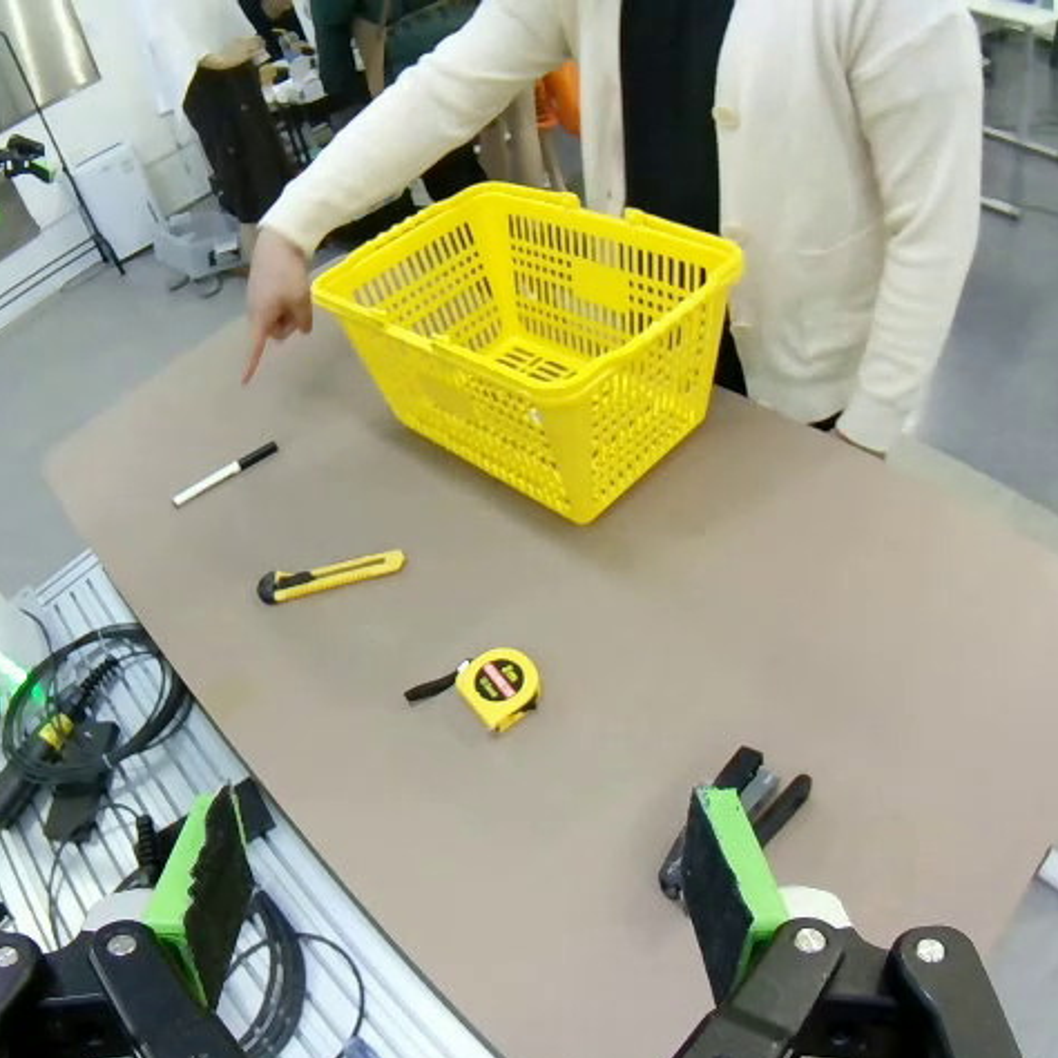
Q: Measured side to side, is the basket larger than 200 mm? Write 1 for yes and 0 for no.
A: 1
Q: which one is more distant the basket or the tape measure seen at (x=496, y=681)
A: The more distant is the basket.
